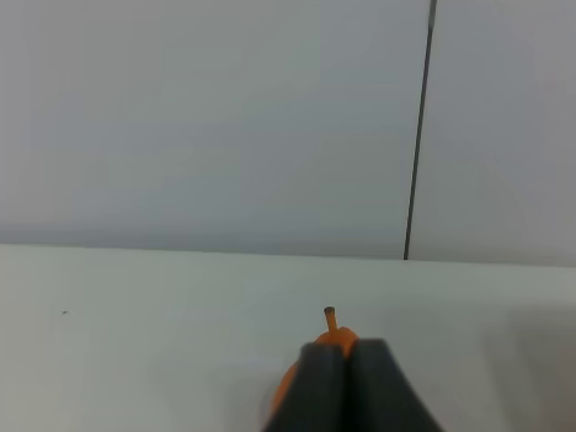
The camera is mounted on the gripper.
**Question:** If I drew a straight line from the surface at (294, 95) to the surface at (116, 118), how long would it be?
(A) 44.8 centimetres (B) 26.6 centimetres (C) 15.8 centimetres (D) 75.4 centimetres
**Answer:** C

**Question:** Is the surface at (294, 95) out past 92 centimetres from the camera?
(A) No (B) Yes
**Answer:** A

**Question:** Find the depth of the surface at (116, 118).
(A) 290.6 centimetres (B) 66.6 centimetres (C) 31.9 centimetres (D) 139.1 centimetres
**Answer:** B

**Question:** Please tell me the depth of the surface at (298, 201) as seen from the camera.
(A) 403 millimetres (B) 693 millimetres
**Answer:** B

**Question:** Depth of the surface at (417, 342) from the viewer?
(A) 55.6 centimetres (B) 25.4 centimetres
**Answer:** A

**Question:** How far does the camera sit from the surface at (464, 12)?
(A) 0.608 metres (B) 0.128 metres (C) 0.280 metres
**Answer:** A

